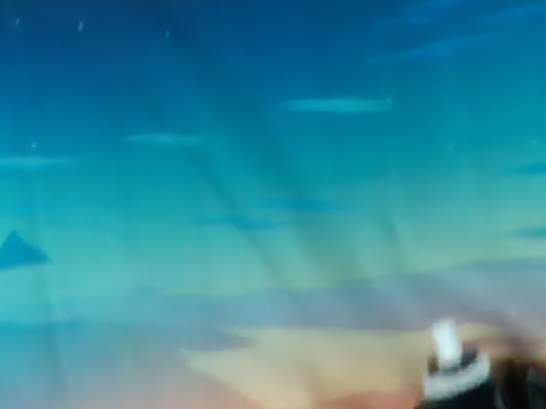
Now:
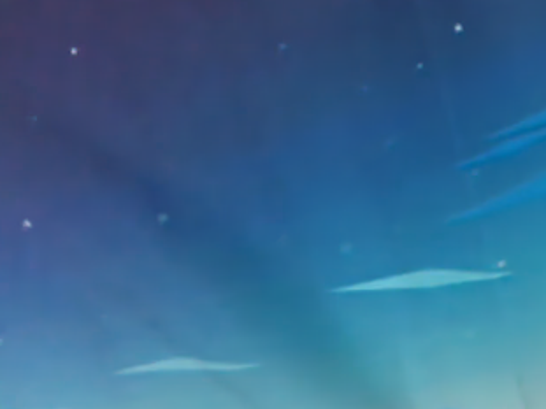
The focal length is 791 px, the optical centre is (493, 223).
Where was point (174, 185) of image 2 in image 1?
[176, 11]
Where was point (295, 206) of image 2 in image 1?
[255, 38]
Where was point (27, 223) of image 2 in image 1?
[74, 23]
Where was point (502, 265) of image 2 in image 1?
[391, 102]
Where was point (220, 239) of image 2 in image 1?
[200, 53]
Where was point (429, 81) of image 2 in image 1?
out of view
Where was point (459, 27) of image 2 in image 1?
out of view
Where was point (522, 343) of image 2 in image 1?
[397, 160]
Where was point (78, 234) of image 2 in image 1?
[106, 35]
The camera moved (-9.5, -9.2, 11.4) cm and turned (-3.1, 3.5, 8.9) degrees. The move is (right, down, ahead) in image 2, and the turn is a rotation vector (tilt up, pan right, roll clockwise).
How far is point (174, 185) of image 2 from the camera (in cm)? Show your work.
In image 1: (176, 11)
Lens distortion: small
With the camera's turn undone = (176, 11) rotated by (3.1, -3.5, -8.9) degrees = (79, 16)
Parallax in y = 16 − 185 = -169 px
Pixels from centre = 16 − 223 = -207 px
Depth = (focal length × move down − pixels from centre × move ahead) / parallax = (791 × (-9.2) − (-207) × 11.4) / (-169) = (-7277.2 − (-2359.8)) / (-169) = -4917.4 / (-169) = 29.1 cm
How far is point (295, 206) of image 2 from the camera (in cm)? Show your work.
In image 1: (255, 38)
Lens distortion: small
With the camera's turn undone = (255, 38) rotated by (3.1, -3.5, -8.9) degrees = (168, 32)
Parallax in y = 32 − 206 = -174 px
Pixels from centre = 32 − 223 = -191 px
Depth = (focal length × move down − pixels from centre × move ahead) / parallax = (791 × (-9.2) − (-191) × 11.4) / (-174) = (-7277.2 − (-2177.4)) / (-174) = -5099.8 / (-174) = 29.3 cm
